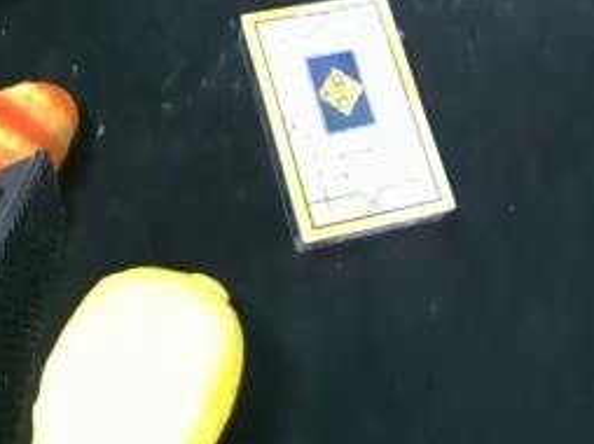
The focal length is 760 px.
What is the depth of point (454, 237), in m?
0.304
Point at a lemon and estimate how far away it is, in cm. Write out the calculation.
Position in the image: (139, 389)
Edges: (53, 349), (221, 432)
Span in pixels = sqrt((221 - 53)^2 + (432 - 349)^2) = 187 px
Real span: about 5.6 cm
Distance = focal length * real span / span in pixels = 760 * 5.6 / 187 = 22.8 cm
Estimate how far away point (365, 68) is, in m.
0.304
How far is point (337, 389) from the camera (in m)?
0.279
